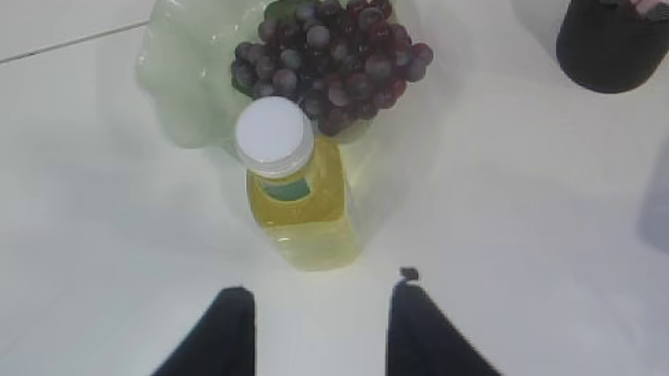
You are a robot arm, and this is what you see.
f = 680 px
**Question:** to reach the oil bottle located at column 295, row 192 do the jaws go right? (yes/no)
**Answer:** no

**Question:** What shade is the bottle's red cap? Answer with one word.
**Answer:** White

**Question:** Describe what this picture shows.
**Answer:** A capped bottle of yellow liquid stands on a white surface beside a pale green dish with dark grapes, with two dark gripper fingers at the bottom edge.

**Question:** What's the sideways correction so the jaws line up with the grapes located at column 326, row 62 in m? Round it. Use signs: + is left.
**Answer:** -0.01

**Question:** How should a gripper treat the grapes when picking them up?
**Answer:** Gently, without squeezing hard.

**Question:** Say the depth of the oil bottle located at column 295, row 192. Give it in m. Round it.
**Answer:** 0.39

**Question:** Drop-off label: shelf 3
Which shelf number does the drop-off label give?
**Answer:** The label gives shelf 3.

